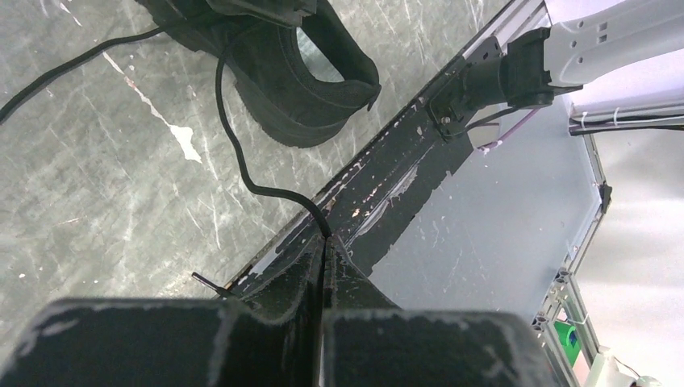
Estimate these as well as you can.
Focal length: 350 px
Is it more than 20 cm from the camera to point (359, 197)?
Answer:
yes
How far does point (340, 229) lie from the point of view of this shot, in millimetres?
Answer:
Approximately 404 mm.
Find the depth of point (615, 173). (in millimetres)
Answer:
I'd estimate 871 mm.
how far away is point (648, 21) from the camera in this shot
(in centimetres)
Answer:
I'd estimate 30.1 cm.
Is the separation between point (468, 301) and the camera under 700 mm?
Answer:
yes
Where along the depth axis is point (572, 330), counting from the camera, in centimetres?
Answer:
Maybe 75.5 cm.
